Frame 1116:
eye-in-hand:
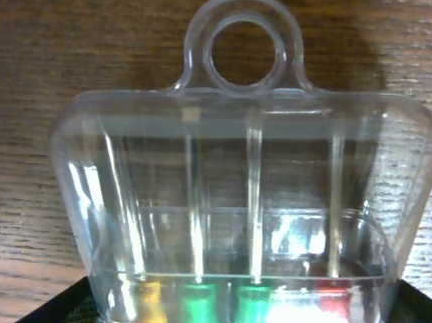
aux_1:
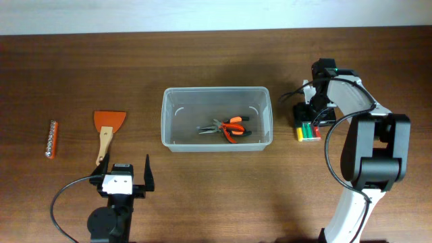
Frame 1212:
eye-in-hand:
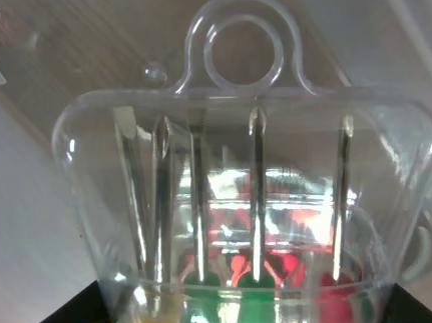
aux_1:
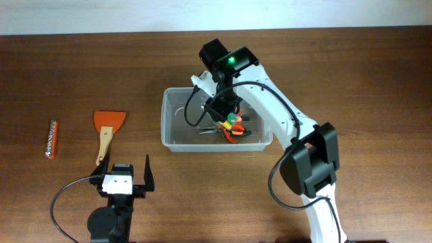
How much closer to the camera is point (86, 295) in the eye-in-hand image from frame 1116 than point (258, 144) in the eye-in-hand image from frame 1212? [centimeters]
10.6 centimetres
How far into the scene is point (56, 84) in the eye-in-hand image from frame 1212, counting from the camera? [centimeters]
18.9 centimetres
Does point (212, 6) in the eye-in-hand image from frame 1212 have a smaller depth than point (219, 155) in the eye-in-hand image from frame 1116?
no
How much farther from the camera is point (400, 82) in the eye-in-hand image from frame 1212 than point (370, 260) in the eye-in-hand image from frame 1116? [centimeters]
8.9 centimetres
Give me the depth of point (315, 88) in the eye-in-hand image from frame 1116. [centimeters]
7.0 centimetres
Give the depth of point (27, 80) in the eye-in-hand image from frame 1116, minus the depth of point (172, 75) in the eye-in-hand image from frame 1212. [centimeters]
-10.4 centimetres
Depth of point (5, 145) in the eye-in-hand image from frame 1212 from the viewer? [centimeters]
20.5 centimetres
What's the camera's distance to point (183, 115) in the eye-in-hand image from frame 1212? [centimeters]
18.4 centimetres
